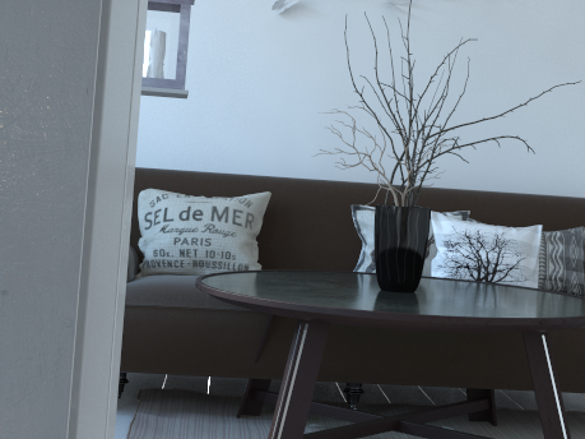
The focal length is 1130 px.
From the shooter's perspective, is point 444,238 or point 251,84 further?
point 251,84

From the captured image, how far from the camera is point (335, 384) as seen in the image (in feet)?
15.5

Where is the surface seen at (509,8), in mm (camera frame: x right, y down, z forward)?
(954, -929, 4881)

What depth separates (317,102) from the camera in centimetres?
485

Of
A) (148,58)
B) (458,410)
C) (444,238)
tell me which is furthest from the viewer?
(444,238)

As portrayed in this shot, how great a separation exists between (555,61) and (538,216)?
2.41 feet

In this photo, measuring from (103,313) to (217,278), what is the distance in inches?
105

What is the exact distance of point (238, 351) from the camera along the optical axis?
3.88m

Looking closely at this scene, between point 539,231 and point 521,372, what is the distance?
2.33 feet

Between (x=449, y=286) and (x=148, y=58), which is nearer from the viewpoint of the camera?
(x=148, y=58)

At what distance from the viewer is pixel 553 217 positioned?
4.67m

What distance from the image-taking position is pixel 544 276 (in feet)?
14.6

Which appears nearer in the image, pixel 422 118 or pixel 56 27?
pixel 56 27

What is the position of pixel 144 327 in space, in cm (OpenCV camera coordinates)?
(-49, 36, 387)

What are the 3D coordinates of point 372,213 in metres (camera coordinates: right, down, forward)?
(0.32, -0.02, 4.43)

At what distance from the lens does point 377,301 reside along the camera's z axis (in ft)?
10.7

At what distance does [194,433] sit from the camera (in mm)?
3626

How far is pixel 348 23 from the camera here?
485 centimetres

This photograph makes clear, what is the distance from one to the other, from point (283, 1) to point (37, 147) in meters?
4.14

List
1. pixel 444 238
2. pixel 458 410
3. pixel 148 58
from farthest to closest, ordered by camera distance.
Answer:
pixel 444 238 > pixel 458 410 > pixel 148 58

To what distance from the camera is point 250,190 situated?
4608mm

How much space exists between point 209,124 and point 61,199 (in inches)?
160

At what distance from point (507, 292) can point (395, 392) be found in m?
1.00
